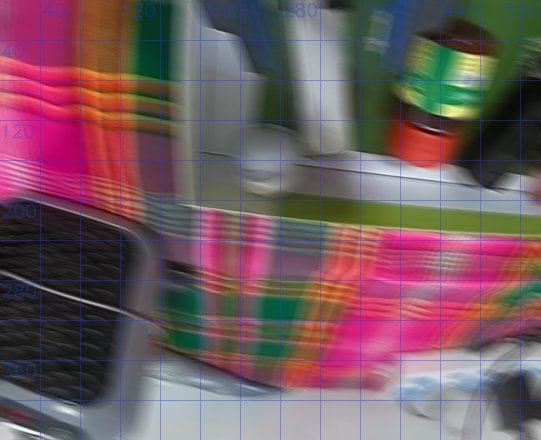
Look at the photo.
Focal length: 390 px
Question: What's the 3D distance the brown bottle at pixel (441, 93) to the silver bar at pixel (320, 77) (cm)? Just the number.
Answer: 4.6

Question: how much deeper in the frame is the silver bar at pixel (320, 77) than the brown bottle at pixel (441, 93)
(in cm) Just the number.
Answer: 2.1

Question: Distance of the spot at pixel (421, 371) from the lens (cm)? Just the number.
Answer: 33.4

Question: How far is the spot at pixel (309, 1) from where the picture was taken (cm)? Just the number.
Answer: 11.7

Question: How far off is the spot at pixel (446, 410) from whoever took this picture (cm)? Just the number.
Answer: 35.7

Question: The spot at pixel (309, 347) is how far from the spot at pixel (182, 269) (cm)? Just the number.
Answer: 14.6

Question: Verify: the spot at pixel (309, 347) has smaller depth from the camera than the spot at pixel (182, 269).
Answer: no

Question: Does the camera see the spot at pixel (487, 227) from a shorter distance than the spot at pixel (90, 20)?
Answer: no

